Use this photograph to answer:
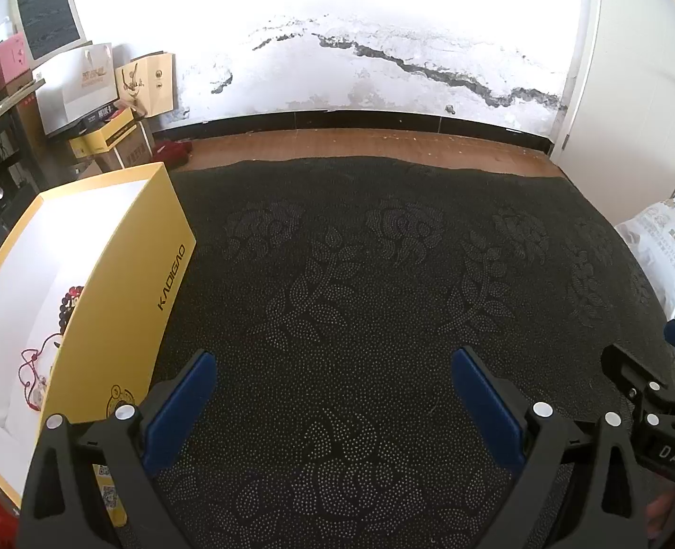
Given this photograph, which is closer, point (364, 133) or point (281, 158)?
point (281, 158)

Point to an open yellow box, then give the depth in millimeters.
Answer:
(141,302), 194 millimeters

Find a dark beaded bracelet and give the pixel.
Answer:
(66, 303)

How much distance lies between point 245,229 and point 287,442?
225mm

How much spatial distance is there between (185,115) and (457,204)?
1.594 meters

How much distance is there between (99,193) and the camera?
23.1 cm

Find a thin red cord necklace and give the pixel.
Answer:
(30, 370)

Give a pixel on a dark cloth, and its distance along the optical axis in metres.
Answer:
[354, 292], 0.264 metres

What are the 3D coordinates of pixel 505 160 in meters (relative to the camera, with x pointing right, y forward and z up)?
(0.922, 1.302, 0.612)

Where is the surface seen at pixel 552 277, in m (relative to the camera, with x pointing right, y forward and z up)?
(0.254, 0.274, -0.005)

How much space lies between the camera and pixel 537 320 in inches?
9.48

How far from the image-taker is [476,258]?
0.289 meters

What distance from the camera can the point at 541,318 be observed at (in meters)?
0.242

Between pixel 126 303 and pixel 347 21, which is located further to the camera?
pixel 347 21

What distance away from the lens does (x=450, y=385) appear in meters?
0.209

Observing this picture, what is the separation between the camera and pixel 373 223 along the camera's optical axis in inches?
12.55

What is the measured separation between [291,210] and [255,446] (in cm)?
25.1

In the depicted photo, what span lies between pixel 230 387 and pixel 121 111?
1376 millimetres

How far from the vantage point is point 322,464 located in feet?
0.570

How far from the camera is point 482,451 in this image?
0.173 m

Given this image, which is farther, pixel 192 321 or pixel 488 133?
pixel 488 133
